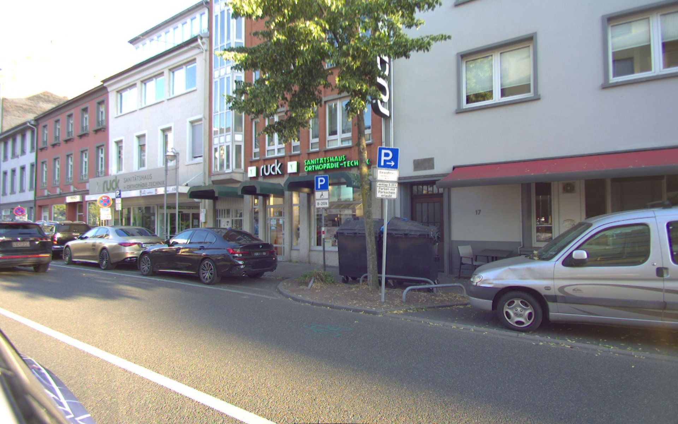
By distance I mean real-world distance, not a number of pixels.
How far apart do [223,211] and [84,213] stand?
19.5m

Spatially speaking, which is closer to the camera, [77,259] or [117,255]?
[117,255]

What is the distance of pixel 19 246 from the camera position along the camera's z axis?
9727 mm

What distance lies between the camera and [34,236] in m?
10.0

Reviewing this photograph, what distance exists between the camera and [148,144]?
19.1m

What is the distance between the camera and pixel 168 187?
15640 millimetres

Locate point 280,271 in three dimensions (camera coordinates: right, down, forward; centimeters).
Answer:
(-173, 194, 1151)

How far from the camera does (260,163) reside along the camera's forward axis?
14.3m

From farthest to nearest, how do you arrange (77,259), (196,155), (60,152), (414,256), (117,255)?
(60,152)
(196,155)
(77,259)
(117,255)
(414,256)

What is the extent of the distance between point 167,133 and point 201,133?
2814mm

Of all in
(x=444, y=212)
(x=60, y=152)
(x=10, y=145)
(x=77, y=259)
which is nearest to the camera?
(x=444, y=212)

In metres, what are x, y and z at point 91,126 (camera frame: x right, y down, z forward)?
(-15.74, -5.31, 22.91)

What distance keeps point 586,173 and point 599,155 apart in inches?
66.5

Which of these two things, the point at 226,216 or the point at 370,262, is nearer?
the point at 370,262

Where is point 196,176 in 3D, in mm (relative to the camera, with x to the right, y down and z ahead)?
(-6298, -1511, 16142)

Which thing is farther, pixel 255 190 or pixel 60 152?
pixel 60 152

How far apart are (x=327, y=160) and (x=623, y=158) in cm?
803

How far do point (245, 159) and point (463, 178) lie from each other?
9.44 metres

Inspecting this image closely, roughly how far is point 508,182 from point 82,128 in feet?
88.1

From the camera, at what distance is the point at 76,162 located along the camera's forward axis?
79.0 feet

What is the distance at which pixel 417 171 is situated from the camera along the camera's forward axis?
10.7 m

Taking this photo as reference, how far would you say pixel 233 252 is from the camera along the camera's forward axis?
865 cm

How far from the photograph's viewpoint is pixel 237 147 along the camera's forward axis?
15.6 m
